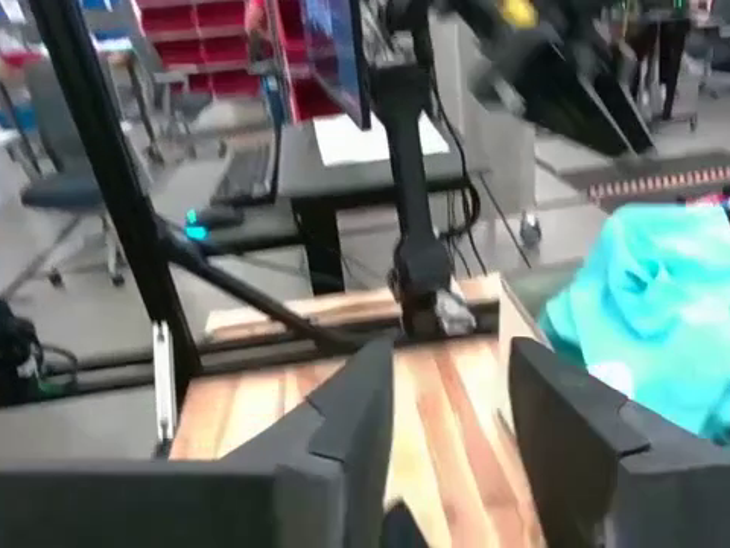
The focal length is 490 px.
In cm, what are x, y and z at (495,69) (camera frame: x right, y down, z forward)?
(8.2, -12.9, 30.3)

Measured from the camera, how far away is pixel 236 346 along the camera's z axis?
837 millimetres

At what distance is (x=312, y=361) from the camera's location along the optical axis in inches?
31.61

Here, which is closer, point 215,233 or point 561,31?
point 561,31

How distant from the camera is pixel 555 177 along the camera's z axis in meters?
3.785

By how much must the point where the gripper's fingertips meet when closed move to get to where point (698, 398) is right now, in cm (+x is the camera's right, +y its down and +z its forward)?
(23.1, 7.3, 23.7)

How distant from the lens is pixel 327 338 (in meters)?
0.793

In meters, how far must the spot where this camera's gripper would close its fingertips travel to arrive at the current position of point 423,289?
0.636

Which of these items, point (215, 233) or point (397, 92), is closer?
point (397, 92)

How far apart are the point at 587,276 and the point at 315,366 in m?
0.458

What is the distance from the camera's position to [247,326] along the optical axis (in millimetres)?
882

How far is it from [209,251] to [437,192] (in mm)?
516

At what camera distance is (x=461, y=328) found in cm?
80.1

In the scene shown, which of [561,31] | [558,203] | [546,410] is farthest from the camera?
[558,203]

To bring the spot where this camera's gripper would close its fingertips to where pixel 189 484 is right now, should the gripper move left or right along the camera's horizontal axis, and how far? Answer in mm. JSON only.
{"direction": "left", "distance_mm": 31}

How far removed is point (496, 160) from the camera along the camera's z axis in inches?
97.10

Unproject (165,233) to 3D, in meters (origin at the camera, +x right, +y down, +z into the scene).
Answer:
(-0.268, -0.054, 0.679)

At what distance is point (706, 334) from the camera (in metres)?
0.361

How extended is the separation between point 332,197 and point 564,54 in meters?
0.808

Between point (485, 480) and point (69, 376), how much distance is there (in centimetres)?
67.2

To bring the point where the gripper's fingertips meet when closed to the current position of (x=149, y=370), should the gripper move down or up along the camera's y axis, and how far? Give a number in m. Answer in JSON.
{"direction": "down", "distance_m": 0.133}

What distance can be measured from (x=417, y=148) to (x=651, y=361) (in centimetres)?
41.1

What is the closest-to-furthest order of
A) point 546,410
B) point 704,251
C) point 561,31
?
point 546,410 → point 561,31 → point 704,251

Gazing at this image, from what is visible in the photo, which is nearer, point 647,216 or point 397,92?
point 647,216

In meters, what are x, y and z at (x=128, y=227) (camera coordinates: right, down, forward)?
(-0.301, -0.059, 0.646)

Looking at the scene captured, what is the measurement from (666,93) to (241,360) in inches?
209.87

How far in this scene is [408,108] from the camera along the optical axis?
0.648m
